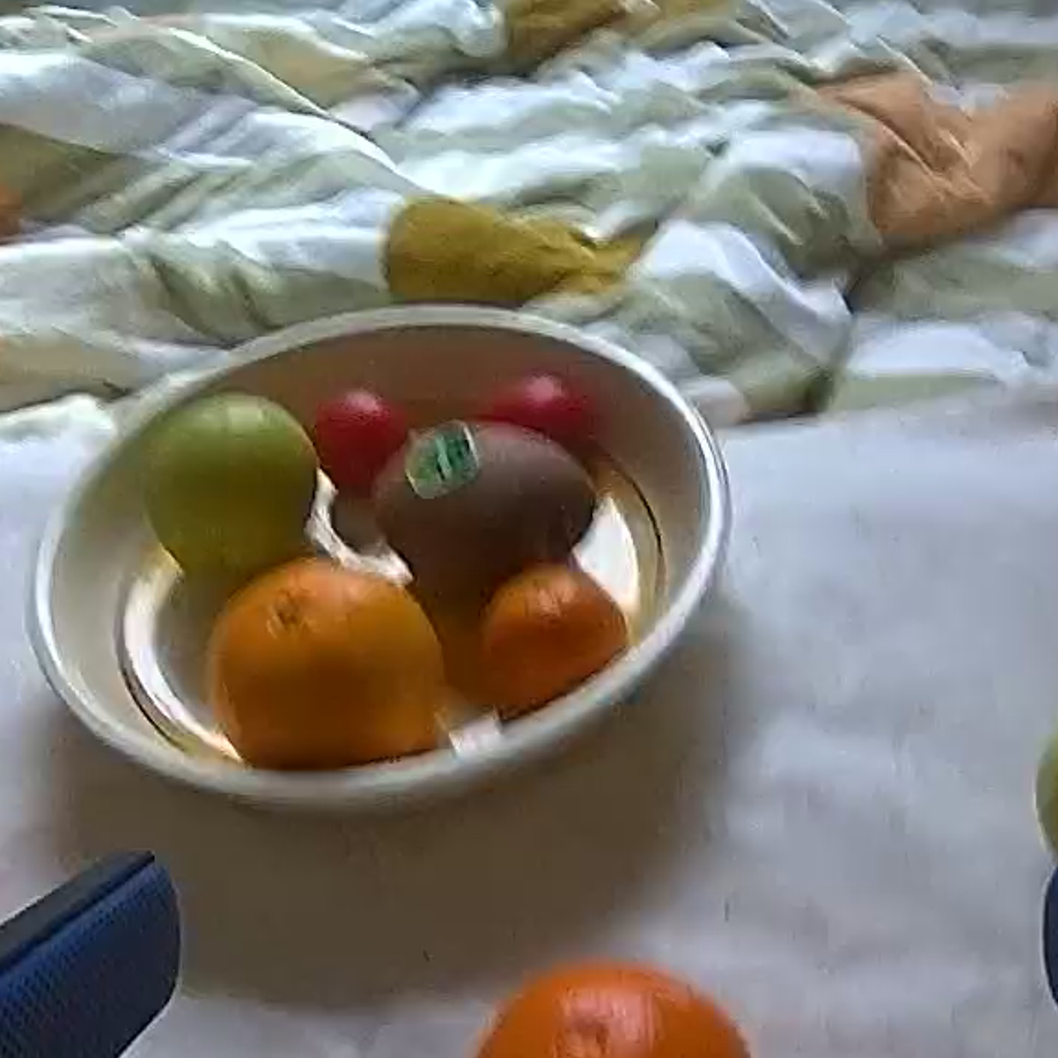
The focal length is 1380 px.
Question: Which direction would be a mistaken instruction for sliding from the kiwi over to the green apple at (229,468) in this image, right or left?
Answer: Right

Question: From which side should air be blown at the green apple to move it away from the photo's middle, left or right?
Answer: Right

